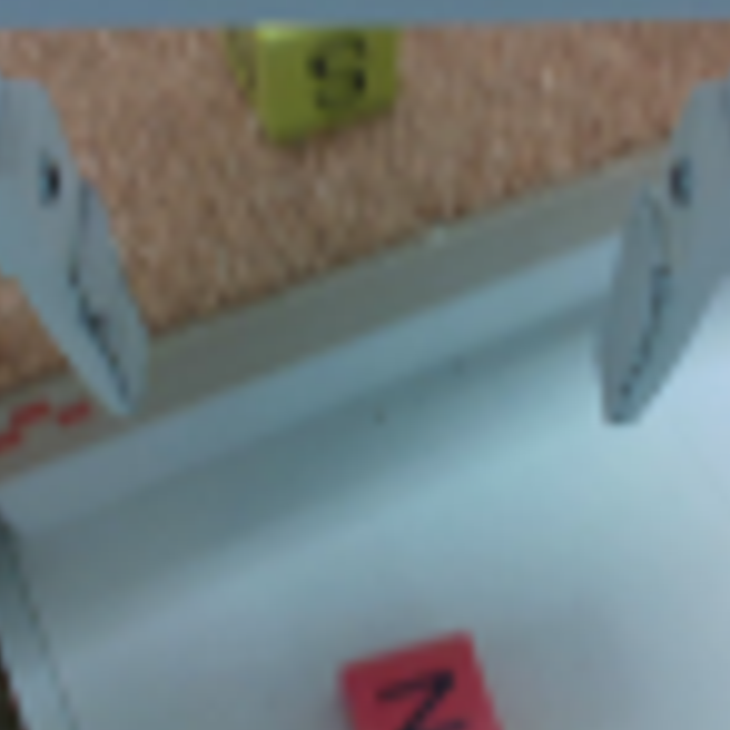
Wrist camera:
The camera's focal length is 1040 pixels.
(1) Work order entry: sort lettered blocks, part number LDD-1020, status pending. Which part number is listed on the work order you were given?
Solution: The part number listed is LDD-1020.
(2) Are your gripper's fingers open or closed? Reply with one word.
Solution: Open
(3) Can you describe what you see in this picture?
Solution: Two gripper fingers are spread over a pale, smooth surface with a red lettered block on it, while a yellow-green lettered block sits on a brown textured surface beyond a raised edge.
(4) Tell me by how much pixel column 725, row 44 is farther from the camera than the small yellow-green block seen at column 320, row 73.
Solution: 3.8 cm
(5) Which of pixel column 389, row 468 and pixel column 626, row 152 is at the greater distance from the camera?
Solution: Pixel column 389, row 468
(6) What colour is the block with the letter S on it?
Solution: The block with the S is yellow-green.
